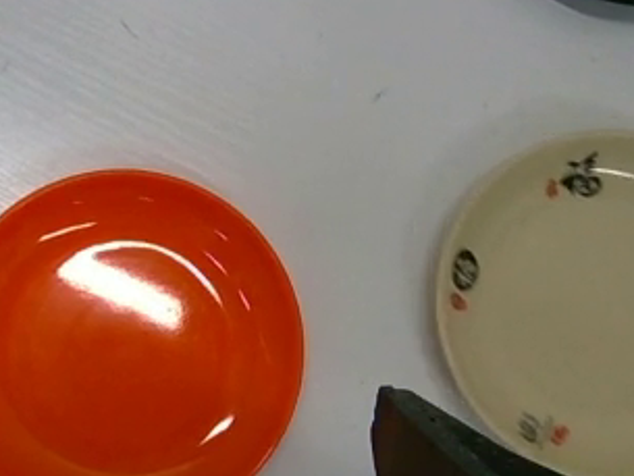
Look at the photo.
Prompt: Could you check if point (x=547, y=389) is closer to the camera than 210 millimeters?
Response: No

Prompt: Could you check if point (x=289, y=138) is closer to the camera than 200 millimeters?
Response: No

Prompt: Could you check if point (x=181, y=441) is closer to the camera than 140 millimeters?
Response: No

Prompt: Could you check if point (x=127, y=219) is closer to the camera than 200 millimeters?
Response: No

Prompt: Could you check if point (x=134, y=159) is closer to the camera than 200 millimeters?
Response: No

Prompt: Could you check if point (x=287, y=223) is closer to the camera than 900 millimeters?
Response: Yes

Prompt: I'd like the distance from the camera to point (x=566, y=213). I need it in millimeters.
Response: 400 millimeters

